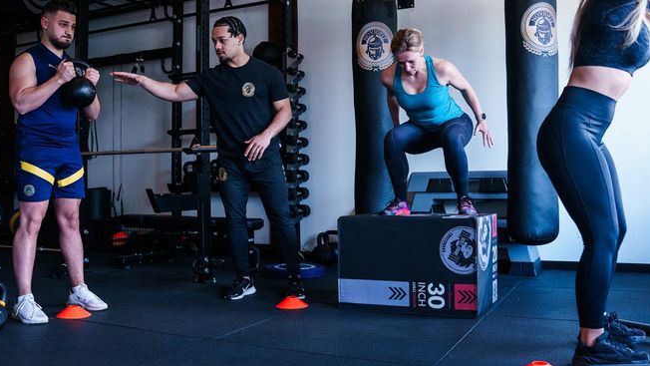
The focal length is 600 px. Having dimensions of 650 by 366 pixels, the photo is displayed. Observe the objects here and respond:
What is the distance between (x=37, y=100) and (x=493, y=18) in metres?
3.54

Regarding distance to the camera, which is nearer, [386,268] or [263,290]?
[386,268]

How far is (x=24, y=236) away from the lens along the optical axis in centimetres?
268

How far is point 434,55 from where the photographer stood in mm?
4975

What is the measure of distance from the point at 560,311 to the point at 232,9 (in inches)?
170

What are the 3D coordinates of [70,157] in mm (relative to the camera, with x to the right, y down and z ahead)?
(-1209, -123, 2797)

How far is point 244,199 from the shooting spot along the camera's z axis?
328 cm

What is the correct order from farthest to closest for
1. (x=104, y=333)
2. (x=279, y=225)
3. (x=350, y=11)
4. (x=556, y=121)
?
(x=350, y=11) → (x=279, y=225) → (x=104, y=333) → (x=556, y=121)

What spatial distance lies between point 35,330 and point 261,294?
4.13ft

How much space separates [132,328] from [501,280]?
244 centimetres

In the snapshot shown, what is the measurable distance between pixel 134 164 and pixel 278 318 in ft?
14.0

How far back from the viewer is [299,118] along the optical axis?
18.2ft

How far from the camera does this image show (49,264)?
15.8 feet

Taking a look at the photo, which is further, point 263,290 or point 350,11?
point 350,11

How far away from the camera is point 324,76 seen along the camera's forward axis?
18.0 feet

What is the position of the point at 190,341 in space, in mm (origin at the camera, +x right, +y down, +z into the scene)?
(-539, 635, 2400)

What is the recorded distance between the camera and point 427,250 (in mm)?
2878

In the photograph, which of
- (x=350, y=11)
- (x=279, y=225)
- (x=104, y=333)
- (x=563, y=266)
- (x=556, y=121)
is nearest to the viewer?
(x=556, y=121)

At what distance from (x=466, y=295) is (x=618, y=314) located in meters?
0.76

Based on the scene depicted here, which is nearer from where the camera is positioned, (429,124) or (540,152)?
(540,152)

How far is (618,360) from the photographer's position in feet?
6.46

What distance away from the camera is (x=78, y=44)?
4713 mm

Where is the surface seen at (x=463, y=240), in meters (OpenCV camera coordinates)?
(0.63, 0.27, 2.80)
